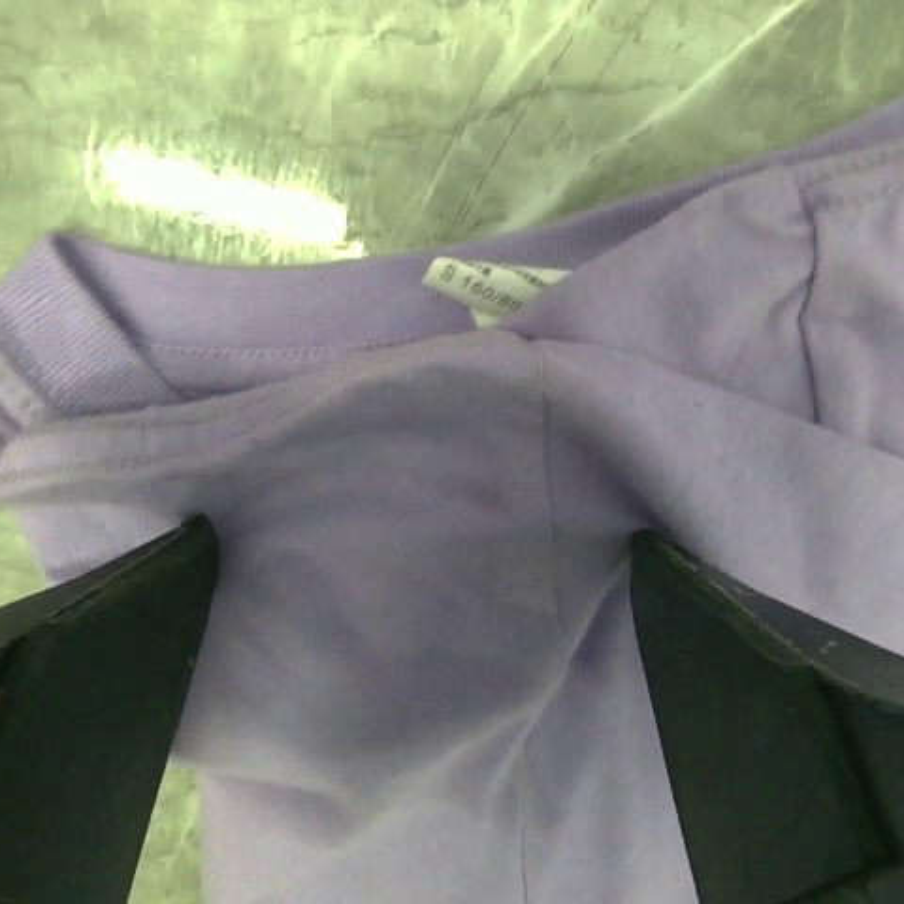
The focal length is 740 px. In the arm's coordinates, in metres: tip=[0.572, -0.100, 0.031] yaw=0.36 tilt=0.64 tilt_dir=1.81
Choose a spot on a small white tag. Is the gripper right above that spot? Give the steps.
Small white tag: at (496, 290)
Going straight down, the gripper lands at: (420, 544)
Gap right in the picture ≈ 0.014 m
Gap up in the picture ≈ 0.050 m
Picture right, in the arm's axes = (cos(yaw), sin(yaw)) = (cos(0.36), sin(0.36)) = (0.936, 0.352)
Picture up, in the arm's axes = (-sin(yaw), cos(yaw)) = (-0.352, 0.936)
Move = gap right × picture right + gap up × picture up = 0.014 × (0.936, 0.352) + 0.050 × (-0.352, 0.936) = (-0.004, 0.052) m
New position = tip + move = (0.572, -0.100) + (-0.004, 0.052) = (0.568, -0.048) m
Length of the move = √((-0.004)² + 0.052²) = 0.052 m
Lined up (within 0.02 m)? 0.052 ≥ 0.02, so no
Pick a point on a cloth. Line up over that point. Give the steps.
Cloth: at (784, 368)
Going straight down, the gripper lands at: (420, 544)
Gap right in the picture ≈ 0.068 m
Gap up in the picture ≈ 0.036 m
Picture right, in the arm's axes = (cos(yaw), sin(yaw)) = (cos(0.36), sin(0.36)) = (0.936, 0.352)
Picture up, in the arm's axes = (-sin(yaw), cos(yaw)) = (-0.352, 0.936)
Move = gap right × picture right + gap up × picture up = 0.068 × (0.936, 0.352) + 0.036 × (-0.352, 0.936) = (0.051, 0.058) m
New position = tip + move = (0.572, -0.100) + (0.051, 0.058) = (0.623, -0.042) m
Length of the move = √(0.051² + 0.058²) = 0.077 m
Already lined up (within 0.02 m)? 0.077 ≥ 0.02, so no
